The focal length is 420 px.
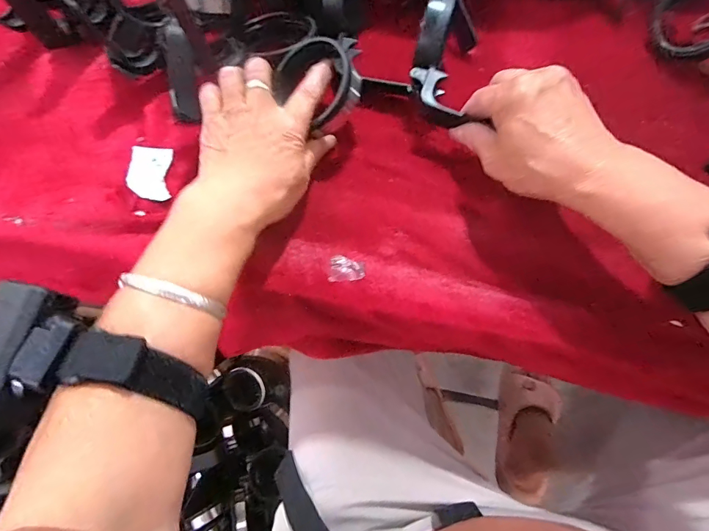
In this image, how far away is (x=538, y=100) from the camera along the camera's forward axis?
24.6cm

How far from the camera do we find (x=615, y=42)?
15.59 inches

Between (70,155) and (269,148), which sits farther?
(70,155)

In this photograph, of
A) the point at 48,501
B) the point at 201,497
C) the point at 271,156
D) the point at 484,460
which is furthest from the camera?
the point at 484,460

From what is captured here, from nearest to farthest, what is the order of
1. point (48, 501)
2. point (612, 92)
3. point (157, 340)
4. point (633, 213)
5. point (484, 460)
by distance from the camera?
1. point (48, 501)
2. point (157, 340)
3. point (633, 213)
4. point (612, 92)
5. point (484, 460)

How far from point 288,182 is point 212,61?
0.117 m

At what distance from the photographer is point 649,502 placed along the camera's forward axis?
0.376 meters

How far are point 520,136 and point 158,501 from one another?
276 millimetres

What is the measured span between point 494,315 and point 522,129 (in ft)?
0.414

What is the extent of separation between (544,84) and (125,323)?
0.268 m

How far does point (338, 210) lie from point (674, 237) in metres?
0.213

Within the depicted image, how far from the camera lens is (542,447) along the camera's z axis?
0.678 metres

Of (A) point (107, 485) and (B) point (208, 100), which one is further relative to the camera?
(B) point (208, 100)

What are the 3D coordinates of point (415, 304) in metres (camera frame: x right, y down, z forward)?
(0.044, 0.028, 0.300)

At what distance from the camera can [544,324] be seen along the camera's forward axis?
29.1 centimetres

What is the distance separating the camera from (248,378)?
0.692 metres

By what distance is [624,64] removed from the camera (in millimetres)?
391

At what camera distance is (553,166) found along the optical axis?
24.4 centimetres

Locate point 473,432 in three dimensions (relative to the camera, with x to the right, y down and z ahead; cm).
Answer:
(26.8, 37.8, 94.0)

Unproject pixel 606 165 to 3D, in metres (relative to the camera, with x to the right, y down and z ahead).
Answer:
(0.144, -0.057, 0.237)

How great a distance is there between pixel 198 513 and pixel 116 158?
20.03 inches

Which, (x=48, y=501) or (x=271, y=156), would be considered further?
(x=271, y=156)

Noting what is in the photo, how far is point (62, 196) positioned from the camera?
0.331 meters
